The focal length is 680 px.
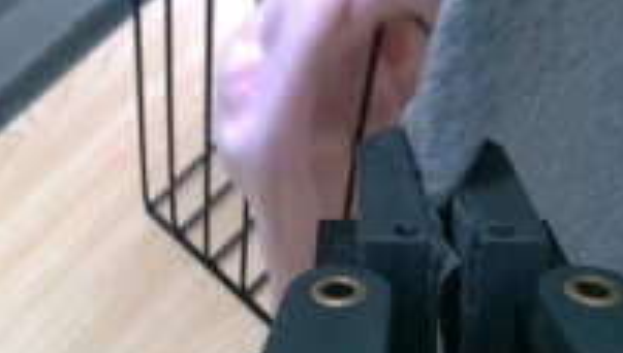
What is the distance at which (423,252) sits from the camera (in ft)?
0.260

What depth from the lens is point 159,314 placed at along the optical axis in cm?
38.9

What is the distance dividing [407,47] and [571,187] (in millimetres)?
104

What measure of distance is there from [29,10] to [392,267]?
163.8 centimetres

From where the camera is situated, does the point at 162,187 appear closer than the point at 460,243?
No

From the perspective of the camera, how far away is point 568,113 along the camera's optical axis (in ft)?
0.400

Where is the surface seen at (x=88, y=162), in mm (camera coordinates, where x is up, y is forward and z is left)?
(10, 463, 149)

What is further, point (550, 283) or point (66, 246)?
point (66, 246)

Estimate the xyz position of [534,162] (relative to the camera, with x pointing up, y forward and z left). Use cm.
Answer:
(0.3, 13.0, -4.4)

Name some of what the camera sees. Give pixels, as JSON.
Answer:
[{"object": "wire rack", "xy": [196, 85]}]

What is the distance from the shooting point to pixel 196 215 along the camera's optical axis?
415mm

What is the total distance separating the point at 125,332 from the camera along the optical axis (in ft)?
1.274

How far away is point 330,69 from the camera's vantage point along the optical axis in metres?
0.220

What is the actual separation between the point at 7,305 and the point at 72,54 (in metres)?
1.107

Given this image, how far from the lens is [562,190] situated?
0.148m

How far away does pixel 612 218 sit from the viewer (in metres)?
0.165

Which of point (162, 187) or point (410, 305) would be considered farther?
point (162, 187)

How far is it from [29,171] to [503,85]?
43.5 centimetres
